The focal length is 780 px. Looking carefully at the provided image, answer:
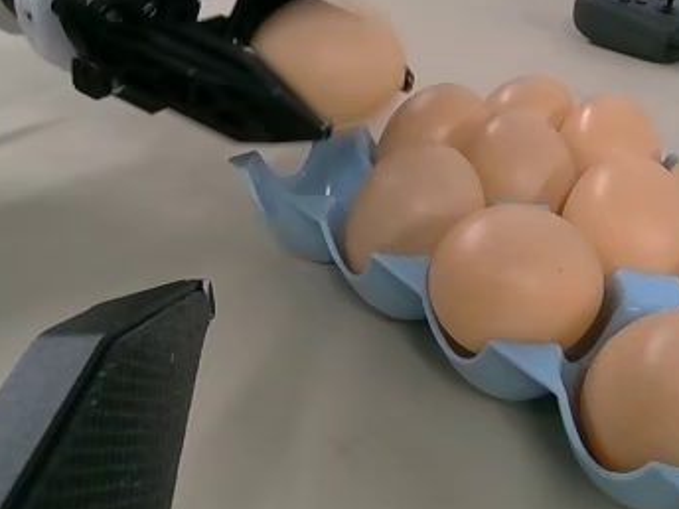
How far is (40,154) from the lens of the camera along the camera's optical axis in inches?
14.16

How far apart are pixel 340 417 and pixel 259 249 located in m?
0.094

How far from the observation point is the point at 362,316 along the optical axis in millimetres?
264

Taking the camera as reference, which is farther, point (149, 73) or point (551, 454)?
point (149, 73)

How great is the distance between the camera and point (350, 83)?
0.264 metres

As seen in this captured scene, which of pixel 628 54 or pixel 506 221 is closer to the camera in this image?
pixel 506 221

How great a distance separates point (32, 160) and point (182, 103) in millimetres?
117

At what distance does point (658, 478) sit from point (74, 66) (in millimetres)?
227

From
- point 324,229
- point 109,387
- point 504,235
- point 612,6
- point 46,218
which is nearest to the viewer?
point 109,387

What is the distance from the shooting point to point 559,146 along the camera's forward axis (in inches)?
10.61

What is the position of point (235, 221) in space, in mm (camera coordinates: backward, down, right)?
(-314, -13, -40)

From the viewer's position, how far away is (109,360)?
0.076 metres

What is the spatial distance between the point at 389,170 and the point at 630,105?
0.123 m

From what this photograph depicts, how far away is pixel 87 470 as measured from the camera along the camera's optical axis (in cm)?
7.0

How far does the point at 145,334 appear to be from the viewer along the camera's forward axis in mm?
84

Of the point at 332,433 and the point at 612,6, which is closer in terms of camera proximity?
the point at 332,433

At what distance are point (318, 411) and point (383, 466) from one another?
0.089 feet

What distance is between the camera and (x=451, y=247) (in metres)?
0.210

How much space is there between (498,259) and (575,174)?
3.39 inches

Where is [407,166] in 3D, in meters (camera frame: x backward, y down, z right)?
(-0.243, -0.028, 0.021)

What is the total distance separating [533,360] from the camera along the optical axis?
0.191 metres

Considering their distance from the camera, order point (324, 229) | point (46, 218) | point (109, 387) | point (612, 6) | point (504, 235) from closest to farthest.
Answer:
point (109, 387) < point (504, 235) < point (324, 229) < point (46, 218) < point (612, 6)

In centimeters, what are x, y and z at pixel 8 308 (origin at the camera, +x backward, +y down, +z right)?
(-26.0, 1.7, -10.3)
